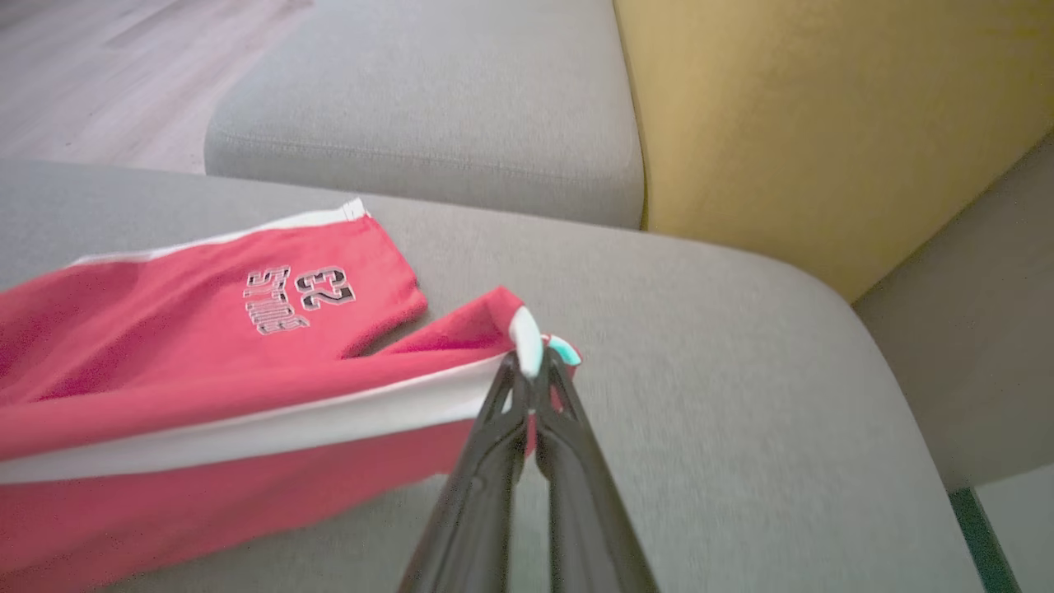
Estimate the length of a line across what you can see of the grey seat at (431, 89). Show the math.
True size: about 53.3 cm
Edge pixels: (255, 67), (633, 115)
Size in pixels = sqrt((633 - 255)^2 + (115 - 67)^2) = 381 px
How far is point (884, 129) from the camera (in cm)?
33.9
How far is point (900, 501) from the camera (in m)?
0.258
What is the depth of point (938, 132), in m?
0.335
